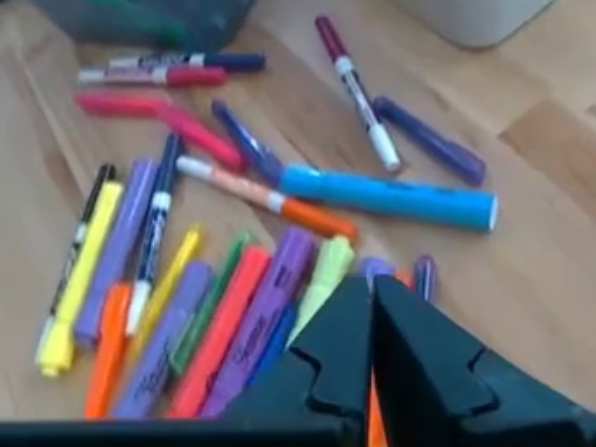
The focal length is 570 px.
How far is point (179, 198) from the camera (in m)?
0.36
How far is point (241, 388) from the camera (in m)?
0.28
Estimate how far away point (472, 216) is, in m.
0.28
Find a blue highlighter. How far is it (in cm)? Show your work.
Position in the image: (437, 205)
Opposite edges: (279, 182), (496, 213)
Span in the image = √((496 − 279)² + (213 − 182)²) = 219 px
Real span ≈ 12.1 cm
Depth = focal length × real span / span in the image = 570 × 12.1 / 219 = 31.5 cm
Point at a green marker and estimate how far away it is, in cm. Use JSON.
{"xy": [198, 323], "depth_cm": 30.4}
